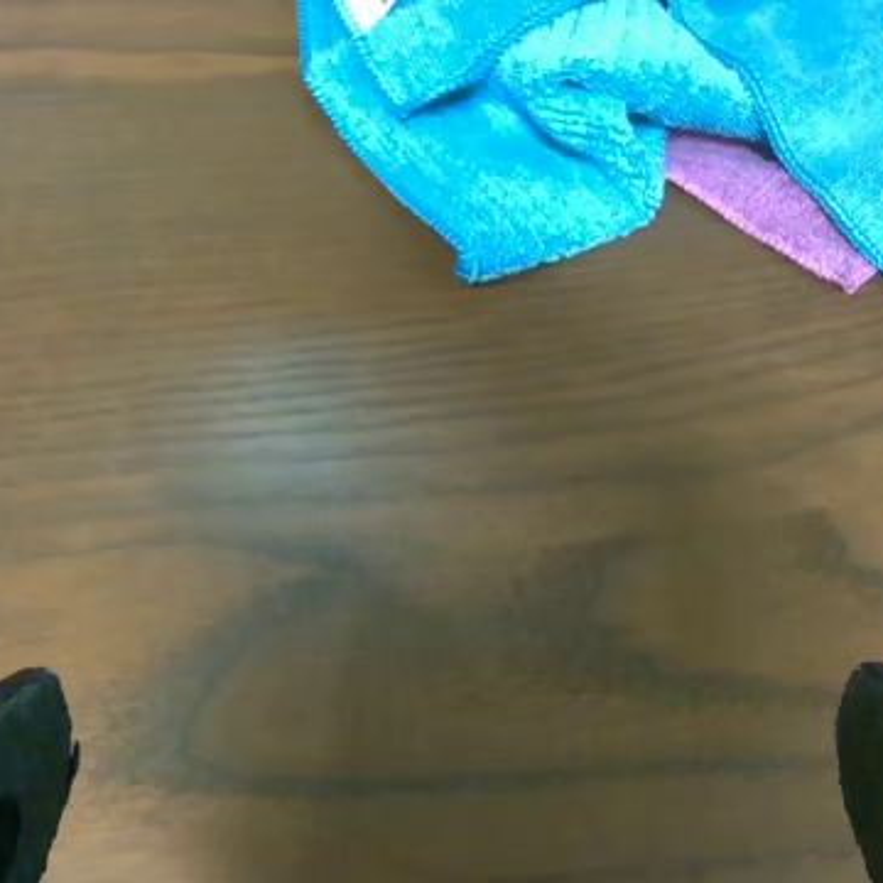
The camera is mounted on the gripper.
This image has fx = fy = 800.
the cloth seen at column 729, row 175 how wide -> 2.3cm
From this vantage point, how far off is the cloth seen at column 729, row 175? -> 26.4cm
